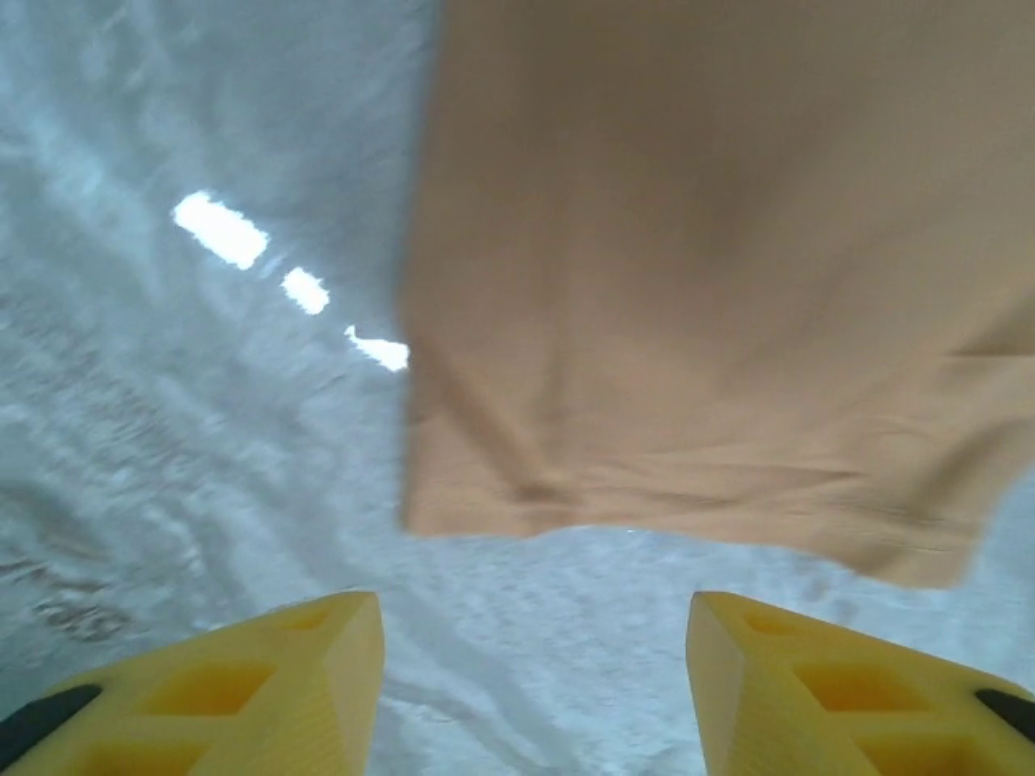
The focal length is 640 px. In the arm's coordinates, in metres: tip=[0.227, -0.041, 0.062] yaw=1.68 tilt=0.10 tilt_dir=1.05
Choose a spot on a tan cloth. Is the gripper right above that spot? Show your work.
Tan cloth: pixel (720, 303)
Spot straight below the gripper: (515, 440)
Error right in the image ≈ 0.041 m
Error up in the image ≈ 0.031 m
Image right, in the arm's axes = (cos(yaw), sin(yaw)) = (cos(1.68), sin(1.68)) = (-0.109, 0.994)
Image up, in the arm's axes = (-sin(yaw), cos(yaw)) = (-0.994, -0.109)
Move = error right × image right + error up × image up = 0.041 × (-0.109, 0.994) + 0.031 × (-0.994, -0.109) = (-0.035, 0.037) m
New position = tip + move = (0.227, -0.041) + (-0.035, 0.037) = (0.192, -0.004) m
Length of the move = √((-0.035)² + 0.037²) = 0.051 m
Lined up (within 0.02 m)? 0.051 ≥ 0.02, so no
